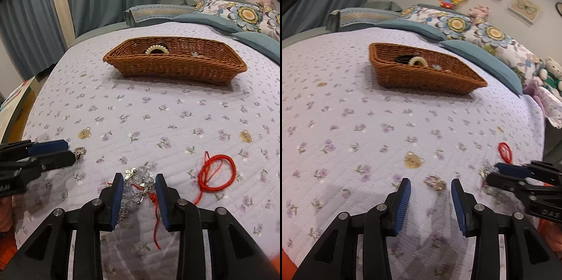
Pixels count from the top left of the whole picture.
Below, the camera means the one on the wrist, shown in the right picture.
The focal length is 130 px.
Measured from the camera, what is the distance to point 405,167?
0.141 metres

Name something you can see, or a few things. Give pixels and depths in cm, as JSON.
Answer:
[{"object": "quilt", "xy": [348, 121], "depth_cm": 15.7}, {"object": "small gold clasp", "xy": [435, 182], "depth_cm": 13.8}]

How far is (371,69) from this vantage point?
27.2 centimetres

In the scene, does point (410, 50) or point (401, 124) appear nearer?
point (401, 124)

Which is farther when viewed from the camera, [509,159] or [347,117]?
[509,159]

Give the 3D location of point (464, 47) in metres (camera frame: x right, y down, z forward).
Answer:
(0.267, -0.625, 0.697)

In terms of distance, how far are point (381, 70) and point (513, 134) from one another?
0.335m

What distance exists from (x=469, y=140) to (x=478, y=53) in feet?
2.648

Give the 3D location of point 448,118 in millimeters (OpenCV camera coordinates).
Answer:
(48, -40, 236)

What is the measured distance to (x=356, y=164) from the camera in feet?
0.404

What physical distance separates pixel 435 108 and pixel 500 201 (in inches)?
7.51

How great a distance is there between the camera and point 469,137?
213 mm

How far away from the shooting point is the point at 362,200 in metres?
0.103

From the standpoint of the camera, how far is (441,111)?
24.4 centimetres

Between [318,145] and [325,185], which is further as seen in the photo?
[318,145]

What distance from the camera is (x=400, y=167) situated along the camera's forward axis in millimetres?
139

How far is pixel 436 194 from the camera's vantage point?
0.128 metres

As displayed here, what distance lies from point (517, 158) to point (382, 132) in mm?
262
